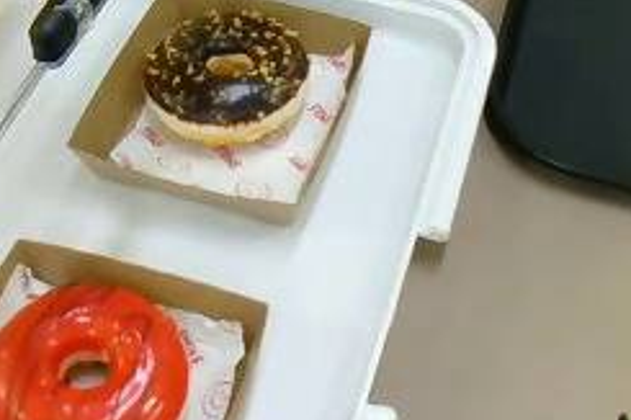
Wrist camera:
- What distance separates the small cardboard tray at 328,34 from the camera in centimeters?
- About 55.9 cm.
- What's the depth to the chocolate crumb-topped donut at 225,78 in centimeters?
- About 51.8 cm.
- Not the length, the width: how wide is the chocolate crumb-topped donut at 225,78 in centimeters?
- About 8.9 cm.
